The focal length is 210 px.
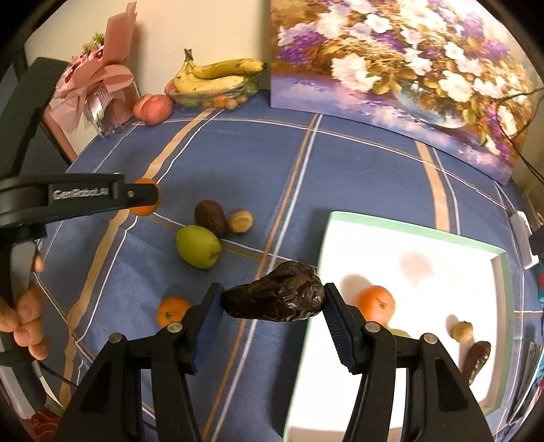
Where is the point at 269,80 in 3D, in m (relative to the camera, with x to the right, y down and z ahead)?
(-0.004, -0.347, 0.382)

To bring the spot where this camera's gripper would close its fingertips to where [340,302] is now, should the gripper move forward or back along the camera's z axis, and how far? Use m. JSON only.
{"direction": "back", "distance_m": 0.038}

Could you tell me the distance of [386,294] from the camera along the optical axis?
150mm

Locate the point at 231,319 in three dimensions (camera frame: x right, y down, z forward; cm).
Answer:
(-3.7, 8.0, 18.0)

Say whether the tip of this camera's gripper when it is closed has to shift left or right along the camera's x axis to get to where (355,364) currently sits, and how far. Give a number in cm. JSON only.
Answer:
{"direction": "right", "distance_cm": 2.9}

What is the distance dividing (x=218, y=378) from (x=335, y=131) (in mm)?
372

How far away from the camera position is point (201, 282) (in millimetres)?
199

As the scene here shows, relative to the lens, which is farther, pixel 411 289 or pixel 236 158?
pixel 236 158

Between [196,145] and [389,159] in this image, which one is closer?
[389,159]

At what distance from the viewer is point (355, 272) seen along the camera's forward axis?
0.630 ft

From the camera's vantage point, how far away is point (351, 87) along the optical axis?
280 millimetres

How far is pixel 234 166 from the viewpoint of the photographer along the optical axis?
27.4 centimetres

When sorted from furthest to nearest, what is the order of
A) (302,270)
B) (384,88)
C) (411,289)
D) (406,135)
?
(406,135)
(384,88)
(411,289)
(302,270)

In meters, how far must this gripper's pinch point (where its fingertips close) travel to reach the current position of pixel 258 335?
0.071

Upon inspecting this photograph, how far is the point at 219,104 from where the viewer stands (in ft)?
1.198

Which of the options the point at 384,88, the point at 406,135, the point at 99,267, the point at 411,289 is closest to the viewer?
the point at 411,289

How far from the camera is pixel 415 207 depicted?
0.221 meters

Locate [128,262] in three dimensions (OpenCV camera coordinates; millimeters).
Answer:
(-176, 36, 213)

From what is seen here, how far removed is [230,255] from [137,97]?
53.2cm

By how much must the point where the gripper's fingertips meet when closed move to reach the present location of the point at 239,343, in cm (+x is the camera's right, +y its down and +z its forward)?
(-3.0, 6.3, 3.9)

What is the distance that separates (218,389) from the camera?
146mm

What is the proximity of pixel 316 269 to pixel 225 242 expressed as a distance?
0.099 metres

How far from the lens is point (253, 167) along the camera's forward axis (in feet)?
0.886

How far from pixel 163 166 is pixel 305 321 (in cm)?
29.9

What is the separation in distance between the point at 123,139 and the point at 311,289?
522 mm

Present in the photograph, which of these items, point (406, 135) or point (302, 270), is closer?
point (302, 270)

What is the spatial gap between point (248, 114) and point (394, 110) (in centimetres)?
27.4
